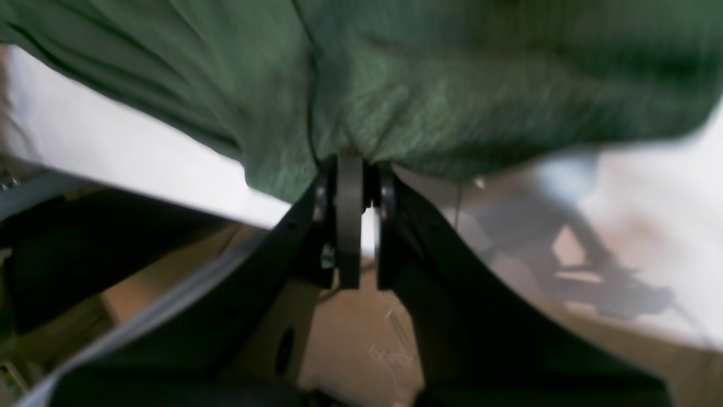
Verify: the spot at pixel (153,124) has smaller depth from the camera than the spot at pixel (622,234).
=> no
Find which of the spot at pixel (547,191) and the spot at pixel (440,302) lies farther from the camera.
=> the spot at pixel (547,191)
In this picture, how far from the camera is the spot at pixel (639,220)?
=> 13.4cm
